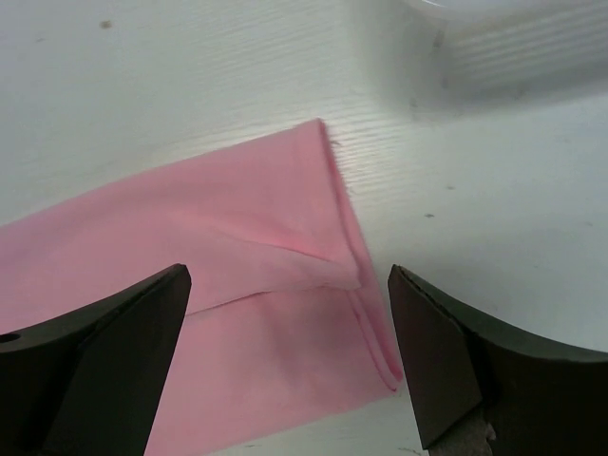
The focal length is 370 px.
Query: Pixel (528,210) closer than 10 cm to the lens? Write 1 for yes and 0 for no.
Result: 0
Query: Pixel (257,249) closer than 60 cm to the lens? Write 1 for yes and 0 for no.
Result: 1
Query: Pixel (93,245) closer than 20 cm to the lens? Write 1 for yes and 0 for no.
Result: 0
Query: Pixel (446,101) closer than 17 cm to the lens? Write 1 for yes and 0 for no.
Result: 0
